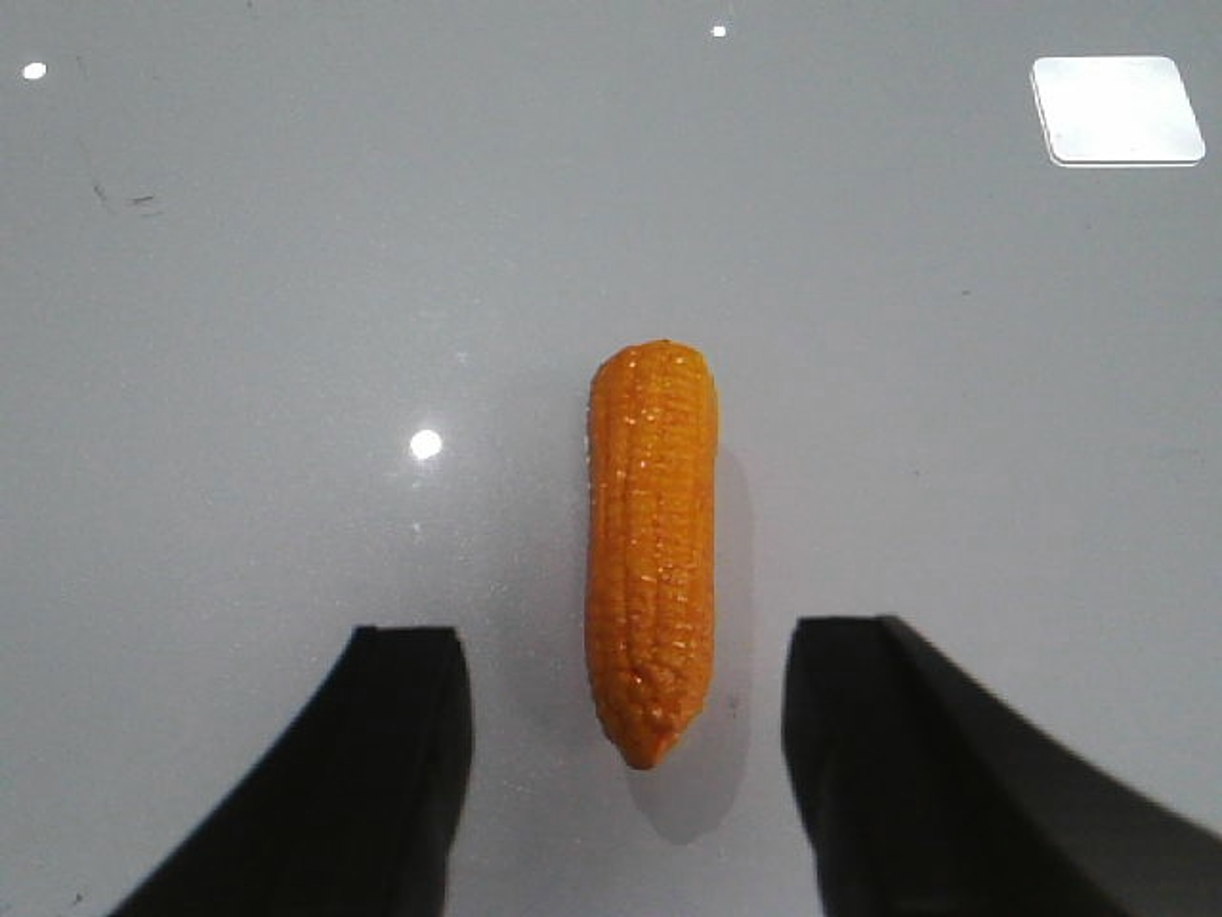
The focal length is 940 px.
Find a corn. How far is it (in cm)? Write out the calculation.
Position in the image: (652, 392)
Opposite edges: (649, 767), (653, 343)
Apparent size = √((653 - 649)² + (767 - 343)²) = 424 px
Actual size ≈ 13.3 cm
Distance from the camera = focal length · actual size / apparent size = 940 · 13.3 / 424 = 29.5 cm
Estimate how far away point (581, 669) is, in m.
0.303
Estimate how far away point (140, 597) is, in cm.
32.1
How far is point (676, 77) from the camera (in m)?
0.442
